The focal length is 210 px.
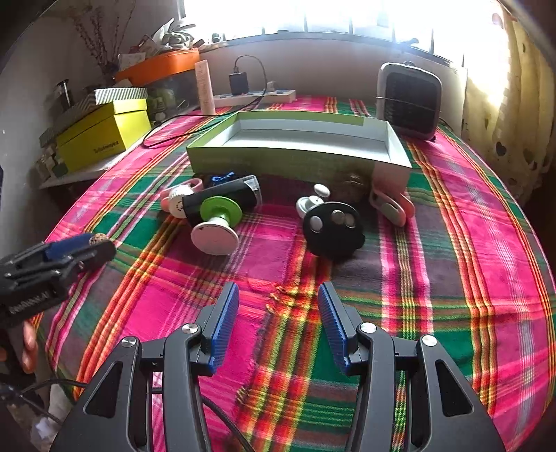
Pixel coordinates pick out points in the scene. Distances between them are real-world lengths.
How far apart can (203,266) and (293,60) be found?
67.8cm

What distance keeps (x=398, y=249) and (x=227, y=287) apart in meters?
0.129

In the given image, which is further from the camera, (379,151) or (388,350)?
(379,151)

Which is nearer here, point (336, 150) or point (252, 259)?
point (252, 259)

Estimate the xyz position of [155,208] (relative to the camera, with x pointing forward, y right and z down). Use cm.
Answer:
(20.9, -13.3, -2.8)

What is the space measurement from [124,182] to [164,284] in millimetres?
228

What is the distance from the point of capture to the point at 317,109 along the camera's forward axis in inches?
16.46

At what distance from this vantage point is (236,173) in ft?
0.746

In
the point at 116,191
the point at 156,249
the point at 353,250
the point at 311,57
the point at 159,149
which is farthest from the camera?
the point at 311,57

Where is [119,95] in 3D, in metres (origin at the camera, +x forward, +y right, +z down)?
(0.326, -0.374, -0.328)

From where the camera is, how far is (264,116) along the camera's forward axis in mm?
308

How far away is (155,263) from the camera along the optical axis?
15.6 centimetres

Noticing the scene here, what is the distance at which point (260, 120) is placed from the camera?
1.033ft

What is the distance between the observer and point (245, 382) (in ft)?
0.311

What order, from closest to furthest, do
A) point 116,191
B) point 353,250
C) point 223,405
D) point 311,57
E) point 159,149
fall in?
point 223,405, point 353,250, point 116,191, point 159,149, point 311,57

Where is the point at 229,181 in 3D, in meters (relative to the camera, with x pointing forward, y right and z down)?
(0.178, -0.041, -0.044)

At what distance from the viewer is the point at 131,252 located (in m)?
0.166

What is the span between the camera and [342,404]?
82 mm

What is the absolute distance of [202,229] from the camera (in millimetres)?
137

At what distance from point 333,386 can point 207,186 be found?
217 millimetres

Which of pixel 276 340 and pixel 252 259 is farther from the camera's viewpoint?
pixel 252 259

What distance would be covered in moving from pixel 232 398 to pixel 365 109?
57.1 cm

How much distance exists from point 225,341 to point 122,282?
0.399 feet
